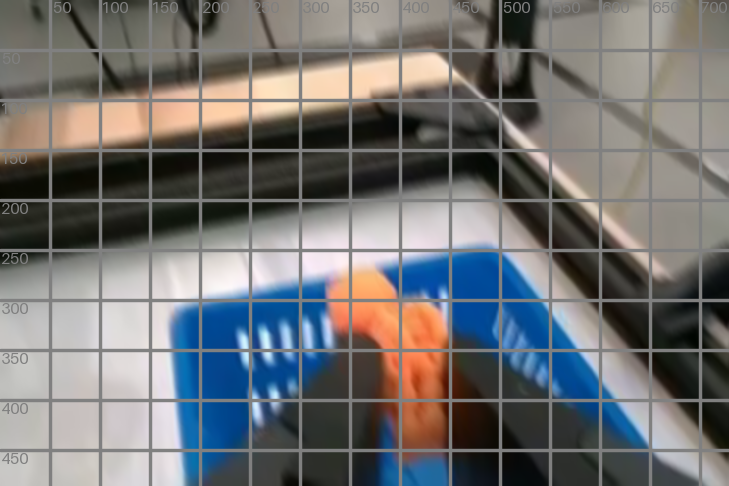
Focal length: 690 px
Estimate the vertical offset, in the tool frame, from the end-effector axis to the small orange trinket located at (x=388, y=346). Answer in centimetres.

That's 0.5 centimetres up, gripper frame.

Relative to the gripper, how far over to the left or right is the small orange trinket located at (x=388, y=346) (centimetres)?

For the small orange trinket located at (x=388, y=346): 0.4 centimetres to the left.

